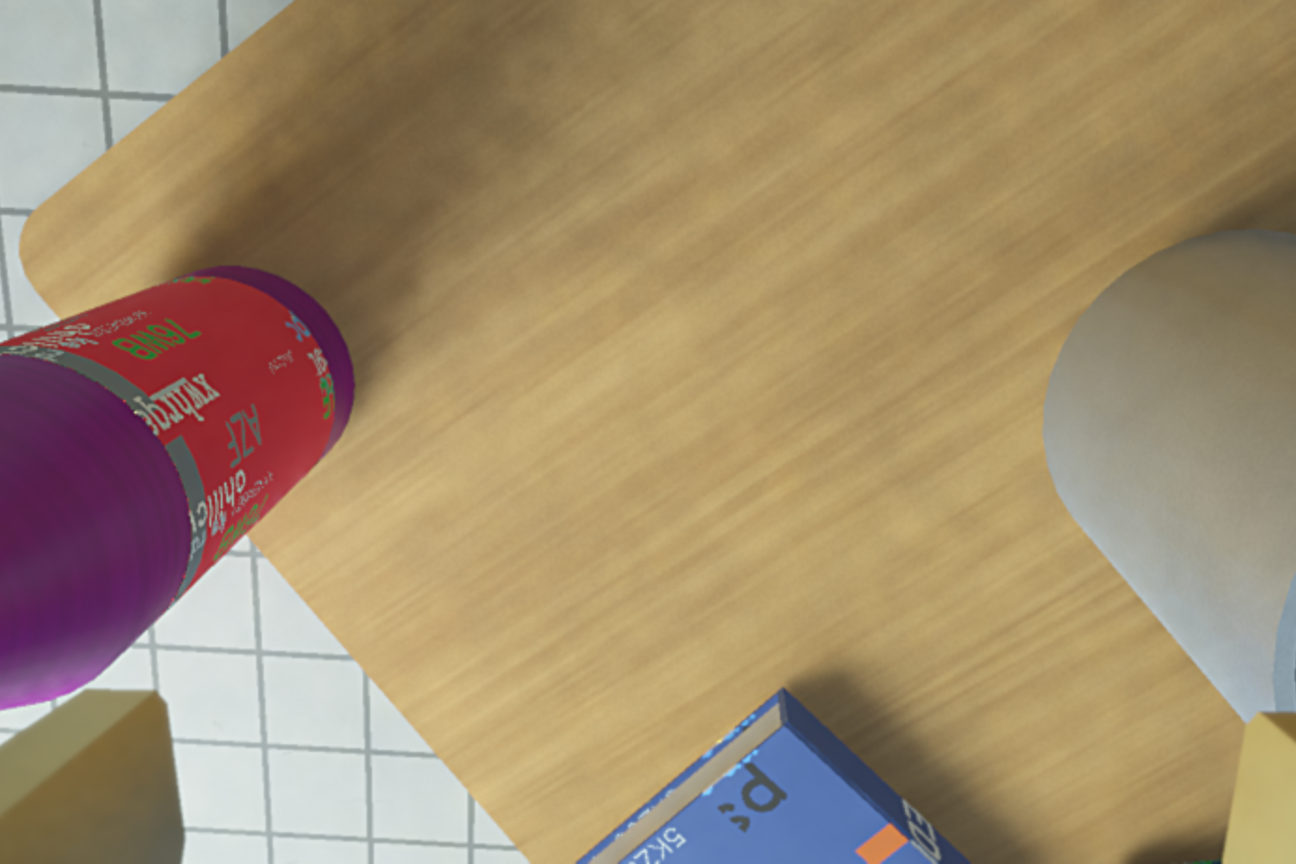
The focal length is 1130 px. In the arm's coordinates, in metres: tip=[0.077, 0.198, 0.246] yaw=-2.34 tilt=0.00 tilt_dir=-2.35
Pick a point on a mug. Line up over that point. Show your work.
Mug: at (1265, 462)
Spot straight below the gripper: (705, 329)
Error right in the image ≈ 0.082 m
Error up in the image ≈ 0.001 m
Image right, in the arm's axes = (cos(yaw), sin(yaw)) = (cos(-2.34), sin(-2.34)) = (-0.696, -0.718)
Image up, in the arm's axes = (-sin(yaw), cos(yaw)) = (0.718, -0.696)
Move = error right × image right + error up × image up = 0.082 × (-0.696, -0.718) + 0.001 × (0.718, -0.696) = (-0.056, -0.060) m
Target = tip + move = (0.077, 0.198) + (-0.056, -0.060) = (0.021, 0.138) m
Distance to move = √((-0.056)² + (-0.060)²) = 0.082 m
Lined up to begin with (within 0.02 m)? 0.082 ≥ 0.02, so no
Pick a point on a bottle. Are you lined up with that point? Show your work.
Bottle: at (96, 479)
Spot straight below the gripper: (705, 329)
Error right in the image ≈ -0.084 m
Error up in the image ≈ -0.001 m
Image right, in the arm's axes = (cos(yaw), sin(yaw)) = (cos(-2.34), sin(-2.34)) = (-0.696, -0.718)
Image up, in the arm's axes = (-sin(yaw), cos(yaw)) = (0.718, -0.696)
Move = error right × image right + error up × image up = -0.084 × (-0.696, -0.718) + (-0.001) × (0.718, -0.696) = (0.058, 0.061) m
Target = tip + move = (0.077, 0.198) + (0.058, 0.061) = (0.135, 0.259) m
Distance to move = √(0.058² + 0.061²) = 0.084 m
Lined up (within 0.02 m)? 0.084 ≥ 0.02, so no
